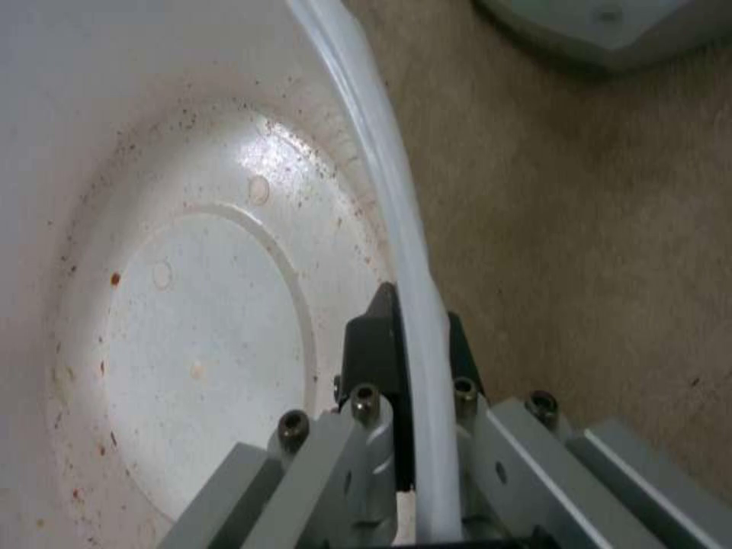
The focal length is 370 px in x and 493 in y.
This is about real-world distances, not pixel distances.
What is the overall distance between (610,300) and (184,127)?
26.05 inches

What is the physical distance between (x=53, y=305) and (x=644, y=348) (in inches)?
29.28

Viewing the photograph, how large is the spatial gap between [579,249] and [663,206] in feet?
0.411

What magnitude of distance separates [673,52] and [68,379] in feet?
2.406

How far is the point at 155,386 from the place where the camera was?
0.200 m

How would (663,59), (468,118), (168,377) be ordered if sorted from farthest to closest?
(468,118), (663,59), (168,377)

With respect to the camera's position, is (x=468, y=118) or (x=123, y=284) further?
(x=468, y=118)

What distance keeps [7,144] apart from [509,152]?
66.4 cm

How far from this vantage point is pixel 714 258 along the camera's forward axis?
0.556 m

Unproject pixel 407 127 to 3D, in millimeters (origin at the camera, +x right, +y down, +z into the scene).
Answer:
(84, -222, 744)

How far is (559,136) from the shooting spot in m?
0.630

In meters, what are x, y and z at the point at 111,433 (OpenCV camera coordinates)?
(-0.137, 0.064, 0.199)

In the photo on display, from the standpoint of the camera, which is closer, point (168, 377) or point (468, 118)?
point (168, 377)

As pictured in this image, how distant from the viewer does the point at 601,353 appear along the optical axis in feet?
2.046

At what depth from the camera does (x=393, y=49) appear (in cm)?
75.5

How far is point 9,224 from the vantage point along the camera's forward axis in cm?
17.7

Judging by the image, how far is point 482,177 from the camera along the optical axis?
68.7 cm

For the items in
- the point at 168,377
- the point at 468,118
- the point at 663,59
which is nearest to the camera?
the point at 168,377

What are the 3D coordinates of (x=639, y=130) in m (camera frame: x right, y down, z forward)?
(0.434, -0.172, 0.582)

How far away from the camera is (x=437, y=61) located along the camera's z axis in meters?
0.715

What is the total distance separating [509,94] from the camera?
0.660m

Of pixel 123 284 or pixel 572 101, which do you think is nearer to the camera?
pixel 123 284

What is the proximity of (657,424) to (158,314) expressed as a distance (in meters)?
0.728
